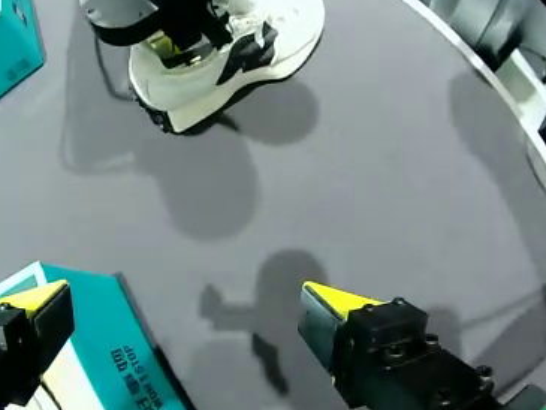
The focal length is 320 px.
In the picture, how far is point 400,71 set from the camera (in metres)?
0.406

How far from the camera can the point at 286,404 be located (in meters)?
0.290

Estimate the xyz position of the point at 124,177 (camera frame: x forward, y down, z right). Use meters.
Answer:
(0.350, -0.032, -0.177)

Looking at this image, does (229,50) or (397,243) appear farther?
(397,243)

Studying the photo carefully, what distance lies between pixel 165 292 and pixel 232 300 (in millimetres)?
73

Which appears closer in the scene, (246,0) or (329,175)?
(246,0)

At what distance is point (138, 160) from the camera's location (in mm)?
357

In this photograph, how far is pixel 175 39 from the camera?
27.0 cm

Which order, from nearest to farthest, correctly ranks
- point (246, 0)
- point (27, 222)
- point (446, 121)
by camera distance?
1. point (246, 0)
2. point (27, 222)
3. point (446, 121)

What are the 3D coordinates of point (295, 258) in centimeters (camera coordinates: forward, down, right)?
(33.3, 5.6, 2.5)

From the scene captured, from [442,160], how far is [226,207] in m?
0.281

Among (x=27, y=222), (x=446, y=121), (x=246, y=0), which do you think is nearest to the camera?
(x=246, y=0)

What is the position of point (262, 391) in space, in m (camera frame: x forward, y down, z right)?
(0.294, 0.196, -0.001)

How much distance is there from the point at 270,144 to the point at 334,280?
0.170 m

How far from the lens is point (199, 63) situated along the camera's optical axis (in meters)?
0.301

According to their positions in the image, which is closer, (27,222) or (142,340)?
(142,340)

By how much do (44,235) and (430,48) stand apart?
63.1 cm

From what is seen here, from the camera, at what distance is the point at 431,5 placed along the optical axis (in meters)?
0.649

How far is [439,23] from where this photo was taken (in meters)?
0.449

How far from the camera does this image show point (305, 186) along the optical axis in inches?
13.95

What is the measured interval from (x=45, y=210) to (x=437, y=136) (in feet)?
1.728

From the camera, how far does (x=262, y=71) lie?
369mm

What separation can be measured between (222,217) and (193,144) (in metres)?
0.097
